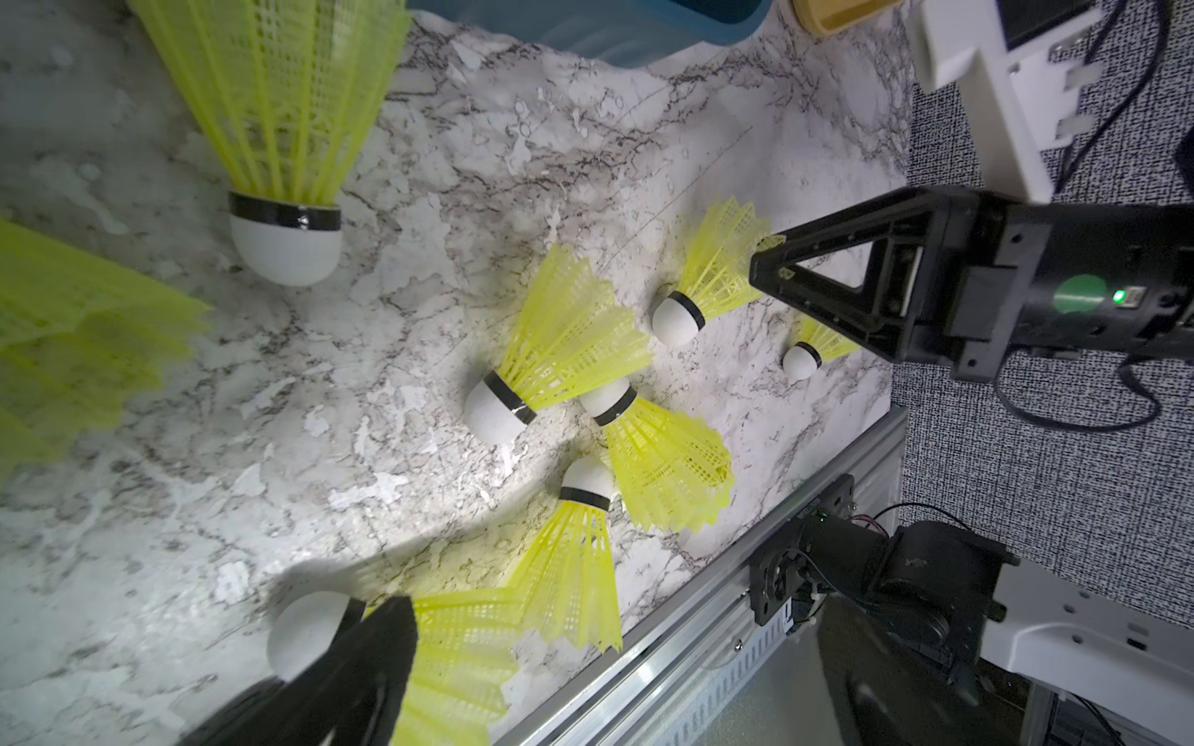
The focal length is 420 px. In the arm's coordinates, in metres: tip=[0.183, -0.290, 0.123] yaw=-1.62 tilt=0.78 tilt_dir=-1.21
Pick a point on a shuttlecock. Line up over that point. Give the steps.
Shuttlecock: pixel (280, 71)
Where the gripper would land: (433, 469)
Error right in the image ≈ -0.041 m
Error up in the image ≈ 0.116 m
Image right, in the arm's axes = (cos(yaw), sin(yaw)) = (cos(-1.62), sin(-1.62)) = (-0.049, -0.999)
Image up, in the arm's axes = (-sin(yaw), cos(yaw)) = (0.999, -0.049)
Move = error right × image right + error up × image up = -0.041 × (-0.049, -0.999) + 0.116 × (0.999, -0.049) = (0.118, 0.035) m
Target = tip + move = (0.183, -0.290) + (0.118, 0.035) = (0.301, -0.255) m
Length of the move = √(0.118² + 0.035²) = 0.123 m
Lined up before the move (within 0.02 m)? 0.123 ≥ 0.02, so no
